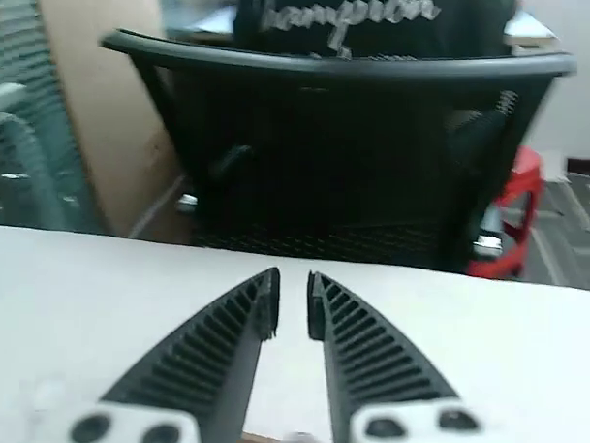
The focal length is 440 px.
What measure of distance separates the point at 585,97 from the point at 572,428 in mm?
2023

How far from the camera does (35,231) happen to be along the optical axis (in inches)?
23.76

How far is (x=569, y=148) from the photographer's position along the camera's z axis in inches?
79.55

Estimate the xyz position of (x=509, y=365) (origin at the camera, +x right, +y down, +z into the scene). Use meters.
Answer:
(0.183, 0.124, 0.371)

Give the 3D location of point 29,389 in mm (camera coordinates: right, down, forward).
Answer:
(-239, 151, 399)

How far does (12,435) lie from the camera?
1.187 feet

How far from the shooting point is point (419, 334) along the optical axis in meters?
0.409

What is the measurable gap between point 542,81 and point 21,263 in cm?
63.8

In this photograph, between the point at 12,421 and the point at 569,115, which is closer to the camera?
the point at 12,421

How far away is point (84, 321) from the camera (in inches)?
18.52

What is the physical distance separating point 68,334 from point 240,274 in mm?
191

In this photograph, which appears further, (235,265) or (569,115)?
(569,115)

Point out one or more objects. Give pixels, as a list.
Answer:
- black chair (337, 137)

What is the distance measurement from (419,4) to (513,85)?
187 millimetres

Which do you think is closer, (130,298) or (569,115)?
(130,298)

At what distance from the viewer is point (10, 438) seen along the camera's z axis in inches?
14.14

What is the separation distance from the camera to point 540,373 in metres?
0.364

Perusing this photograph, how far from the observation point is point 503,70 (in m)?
0.461
